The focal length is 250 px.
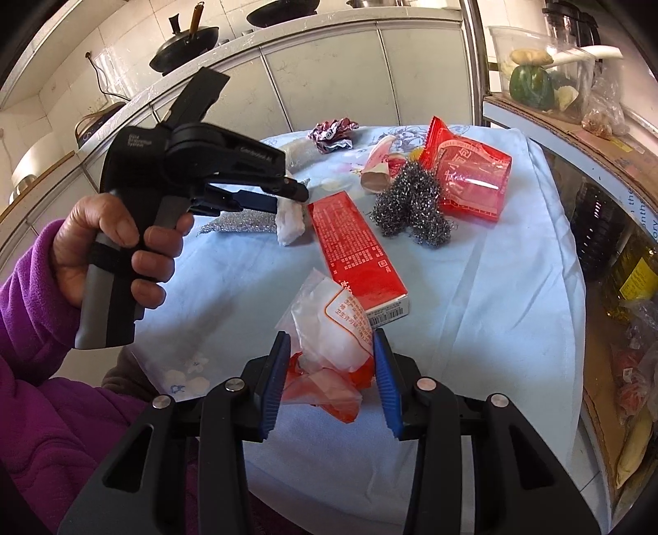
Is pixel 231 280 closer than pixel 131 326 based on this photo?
No

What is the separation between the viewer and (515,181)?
0.685ft

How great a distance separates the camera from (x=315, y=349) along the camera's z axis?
0.363ft

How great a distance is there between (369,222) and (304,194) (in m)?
0.07

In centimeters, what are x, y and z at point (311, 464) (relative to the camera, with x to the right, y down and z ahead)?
(-1.0, 10.4, 10.7)

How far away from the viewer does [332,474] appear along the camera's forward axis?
0.10m

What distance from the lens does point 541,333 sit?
0.11 meters

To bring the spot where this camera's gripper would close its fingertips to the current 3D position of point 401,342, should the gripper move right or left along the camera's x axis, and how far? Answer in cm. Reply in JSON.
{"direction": "right", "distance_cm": 4.3}

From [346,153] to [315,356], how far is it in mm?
315

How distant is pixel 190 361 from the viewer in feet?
0.57

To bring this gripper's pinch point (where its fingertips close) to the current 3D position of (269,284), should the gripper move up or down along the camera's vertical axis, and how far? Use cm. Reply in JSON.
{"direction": "up", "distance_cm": 2.6}

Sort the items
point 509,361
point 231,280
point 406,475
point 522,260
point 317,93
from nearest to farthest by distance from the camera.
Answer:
1. point 406,475
2. point 509,361
3. point 522,260
4. point 231,280
5. point 317,93

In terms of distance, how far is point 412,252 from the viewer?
0.20 metres

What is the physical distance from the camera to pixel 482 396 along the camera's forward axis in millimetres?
108

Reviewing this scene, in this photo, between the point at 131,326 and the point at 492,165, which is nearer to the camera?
the point at 131,326

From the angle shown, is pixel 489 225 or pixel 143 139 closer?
pixel 143 139

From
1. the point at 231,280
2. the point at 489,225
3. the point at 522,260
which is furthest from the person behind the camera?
the point at 231,280

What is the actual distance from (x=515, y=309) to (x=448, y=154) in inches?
5.35

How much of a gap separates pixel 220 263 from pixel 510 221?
0.953ft

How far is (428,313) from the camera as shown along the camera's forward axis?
155 mm

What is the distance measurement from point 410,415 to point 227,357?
0.15 m

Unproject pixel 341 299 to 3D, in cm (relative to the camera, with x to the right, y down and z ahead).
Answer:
(0.6, 1.4, 12.3)

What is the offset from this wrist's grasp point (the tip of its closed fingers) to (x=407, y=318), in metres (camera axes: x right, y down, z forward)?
(0.049, -0.006, 0.028)

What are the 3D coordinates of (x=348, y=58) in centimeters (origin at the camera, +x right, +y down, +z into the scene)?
(5.9, -69.9, 61.0)

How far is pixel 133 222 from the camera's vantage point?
117mm

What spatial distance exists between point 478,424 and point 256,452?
0.12m

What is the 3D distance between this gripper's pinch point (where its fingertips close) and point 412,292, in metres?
0.07
